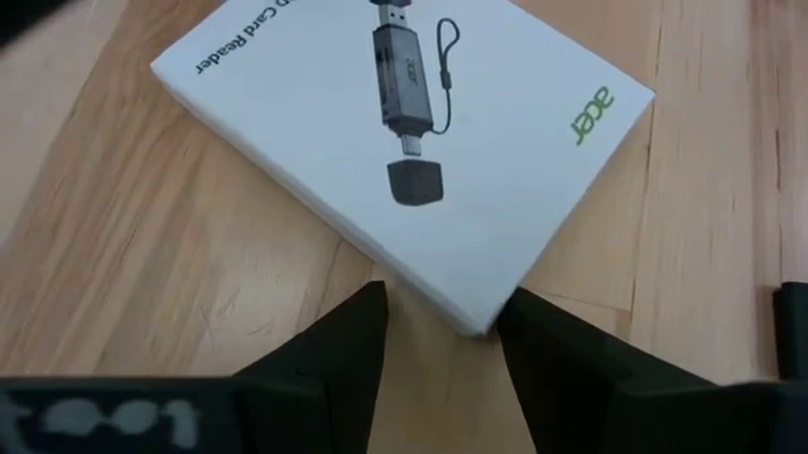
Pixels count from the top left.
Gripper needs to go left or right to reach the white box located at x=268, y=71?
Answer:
left
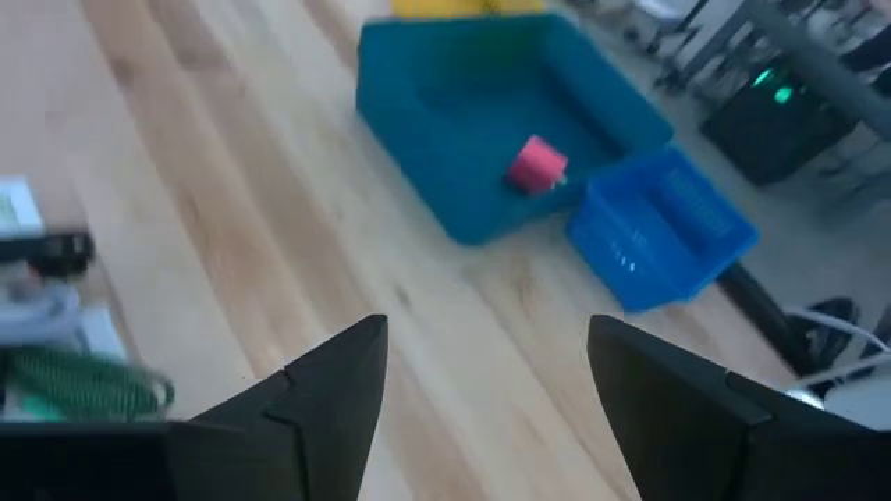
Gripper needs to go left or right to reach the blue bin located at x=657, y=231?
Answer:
right
